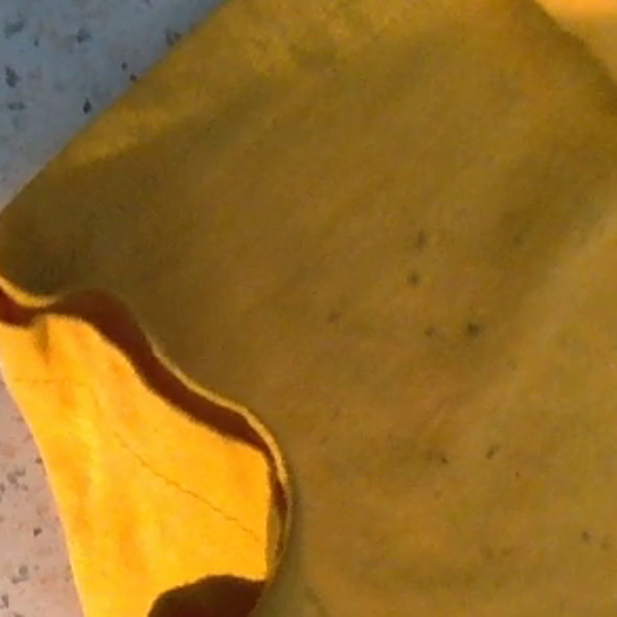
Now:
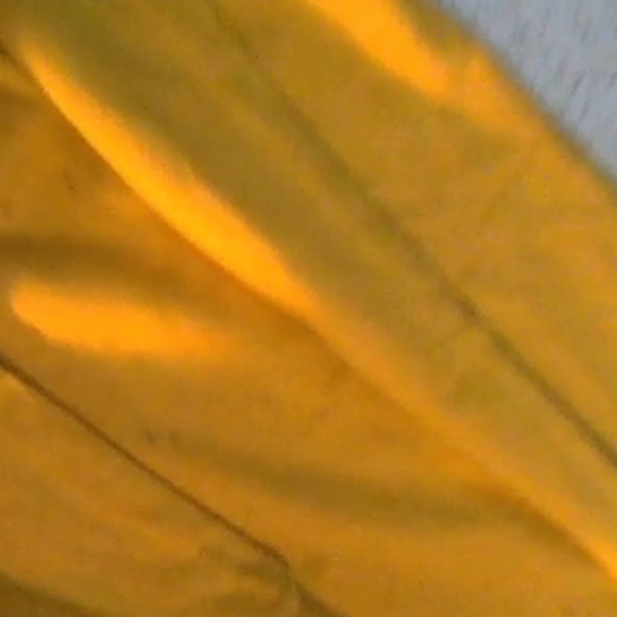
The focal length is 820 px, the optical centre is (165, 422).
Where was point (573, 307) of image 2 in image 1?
out of view
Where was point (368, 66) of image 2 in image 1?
out of view
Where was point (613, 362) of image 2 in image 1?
out of view
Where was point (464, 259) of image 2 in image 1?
out of view
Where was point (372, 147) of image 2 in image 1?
out of view
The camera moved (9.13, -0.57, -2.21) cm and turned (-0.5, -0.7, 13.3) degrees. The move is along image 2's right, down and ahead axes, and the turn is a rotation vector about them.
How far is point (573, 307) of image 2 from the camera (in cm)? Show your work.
Same point in image 1: out of view, so can't triangulate
Estimated depth ~ 24.1 cm
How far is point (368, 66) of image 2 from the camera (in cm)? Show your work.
Same point in image 1: out of view, so can't triangulate
Estimated depth ~ 20.0 cm
